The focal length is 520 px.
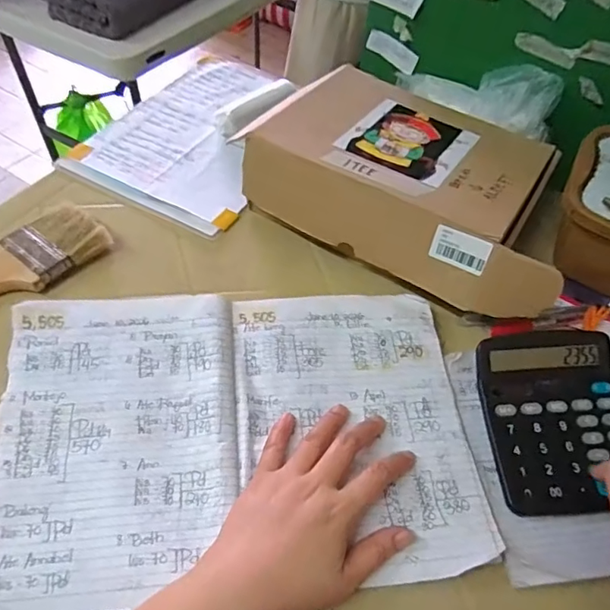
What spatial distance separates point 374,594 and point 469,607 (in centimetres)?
6.8

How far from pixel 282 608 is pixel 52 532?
17.9 centimetres

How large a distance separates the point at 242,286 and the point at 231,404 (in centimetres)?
15.2

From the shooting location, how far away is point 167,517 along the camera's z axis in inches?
14.57

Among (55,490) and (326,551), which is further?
(55,490)

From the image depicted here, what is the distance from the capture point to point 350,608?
1.104 feet

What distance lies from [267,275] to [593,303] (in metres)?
0.33

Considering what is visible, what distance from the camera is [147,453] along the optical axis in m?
0.40

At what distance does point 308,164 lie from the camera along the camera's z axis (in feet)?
1.64

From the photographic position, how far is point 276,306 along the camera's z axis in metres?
0.48

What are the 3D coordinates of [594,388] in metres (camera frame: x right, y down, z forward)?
(0.241, 0.070, 0.427)

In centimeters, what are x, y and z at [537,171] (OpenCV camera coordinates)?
(22.6, -12.8, 52.1)

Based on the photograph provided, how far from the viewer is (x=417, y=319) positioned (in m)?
0.48

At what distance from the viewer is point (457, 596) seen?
0.34 meters

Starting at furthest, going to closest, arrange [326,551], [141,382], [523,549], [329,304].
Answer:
[329,304] → [141,382] → [523,549] → [326,551]

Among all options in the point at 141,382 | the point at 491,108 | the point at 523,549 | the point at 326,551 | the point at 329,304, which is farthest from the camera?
the point at 491,108

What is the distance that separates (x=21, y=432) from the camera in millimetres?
403

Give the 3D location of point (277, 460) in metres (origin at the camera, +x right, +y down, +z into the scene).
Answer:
(-0.021, 0.117, 0.380)

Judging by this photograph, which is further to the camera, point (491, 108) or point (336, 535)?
point (491, 108)

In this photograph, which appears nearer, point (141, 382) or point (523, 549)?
point (523, 549)

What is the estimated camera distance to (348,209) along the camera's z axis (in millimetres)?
500

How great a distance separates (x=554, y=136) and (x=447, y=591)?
20.39 inches

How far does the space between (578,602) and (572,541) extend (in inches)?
1.63
